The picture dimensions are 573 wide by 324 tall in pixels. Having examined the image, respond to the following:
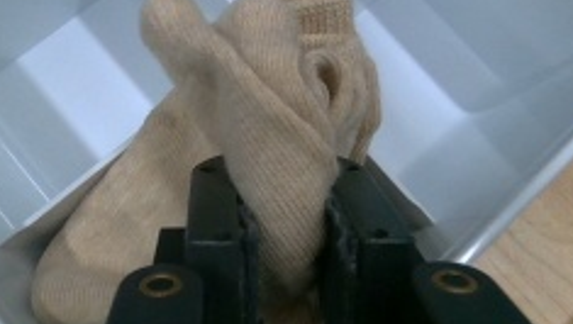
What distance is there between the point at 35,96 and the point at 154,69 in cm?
4.0

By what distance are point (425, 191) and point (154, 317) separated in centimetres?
13.8

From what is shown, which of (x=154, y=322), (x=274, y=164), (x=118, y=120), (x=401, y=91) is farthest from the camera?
(x=401, y=91)

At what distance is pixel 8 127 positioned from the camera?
0.162 m

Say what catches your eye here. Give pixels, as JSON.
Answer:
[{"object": "beige sock", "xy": [262, 127]}]

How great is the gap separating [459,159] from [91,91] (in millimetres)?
126

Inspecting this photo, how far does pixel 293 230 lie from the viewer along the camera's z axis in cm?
8.5

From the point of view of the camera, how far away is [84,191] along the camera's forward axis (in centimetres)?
10.8

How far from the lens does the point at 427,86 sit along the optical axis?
19.1 centimetres

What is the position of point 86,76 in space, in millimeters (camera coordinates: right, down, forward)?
(-67, -28, 170)

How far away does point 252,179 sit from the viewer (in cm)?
8.6

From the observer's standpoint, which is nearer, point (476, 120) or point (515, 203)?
point (515, 203)

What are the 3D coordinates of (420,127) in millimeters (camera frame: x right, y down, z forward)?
(45, -12, 188)

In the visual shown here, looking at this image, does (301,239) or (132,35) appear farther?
(132,35)

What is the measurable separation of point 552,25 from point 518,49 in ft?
0.055

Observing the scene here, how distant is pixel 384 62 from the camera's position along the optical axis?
0.624 feet

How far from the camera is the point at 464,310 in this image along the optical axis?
6.4 cm

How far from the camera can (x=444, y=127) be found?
0.189 metres
